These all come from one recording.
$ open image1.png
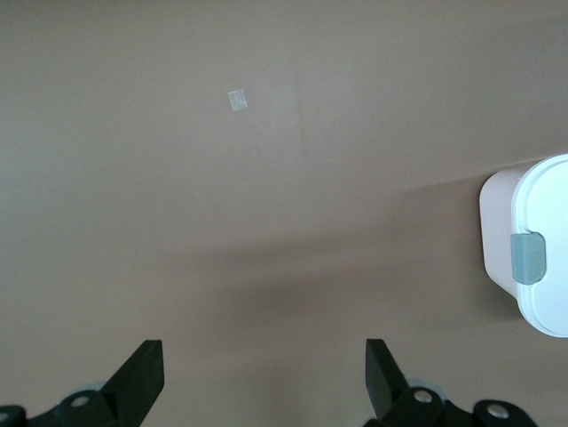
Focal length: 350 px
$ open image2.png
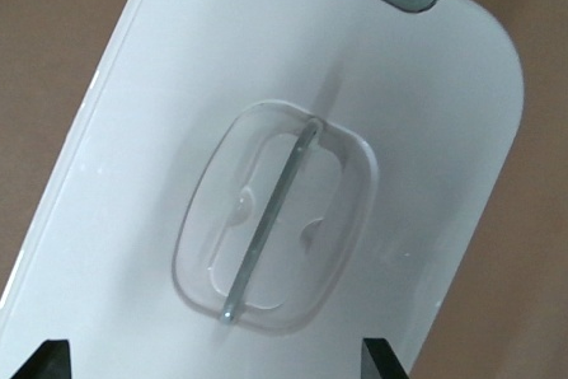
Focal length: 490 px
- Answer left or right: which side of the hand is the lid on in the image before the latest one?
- Right.
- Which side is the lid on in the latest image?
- Left.
